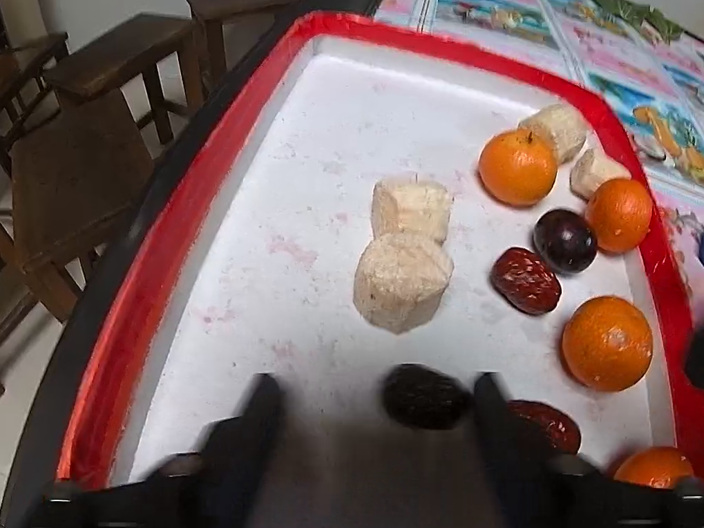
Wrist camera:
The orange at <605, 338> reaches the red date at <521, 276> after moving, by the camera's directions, 2.5 centimetres to the left, 2.1 centimetres up and 2.3 centimetres forward.
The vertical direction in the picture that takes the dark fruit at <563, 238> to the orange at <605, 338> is down.
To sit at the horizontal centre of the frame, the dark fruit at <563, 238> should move left.
